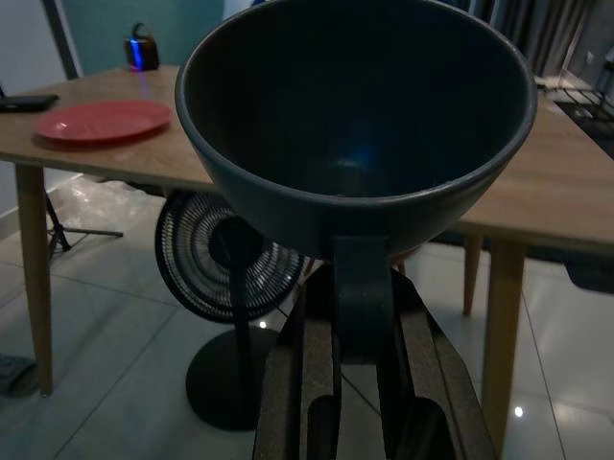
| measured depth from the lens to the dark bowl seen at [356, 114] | 6.0 in |
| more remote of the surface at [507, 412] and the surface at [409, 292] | the surface at [507, 412] |
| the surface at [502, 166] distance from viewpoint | 3.2 in |
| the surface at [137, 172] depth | 20.5 in |
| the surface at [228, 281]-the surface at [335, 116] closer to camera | the surface at [335, 116] |
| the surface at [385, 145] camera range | 6.0 in |
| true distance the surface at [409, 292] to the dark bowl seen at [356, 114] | 3.6 in |
